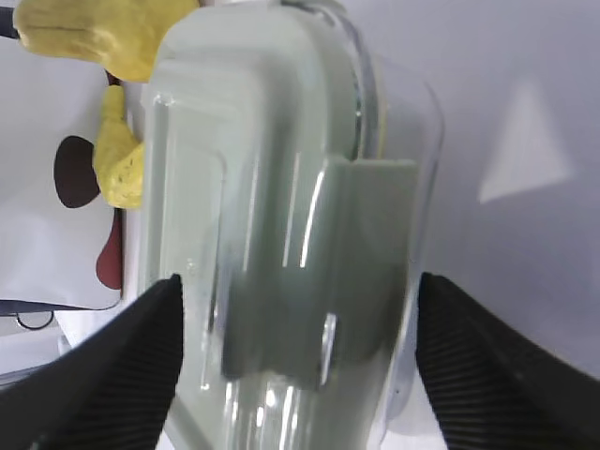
In the camera's picture, would you move the gripper up or down to point at the lunch box seen at (282, 235)? Answer: up
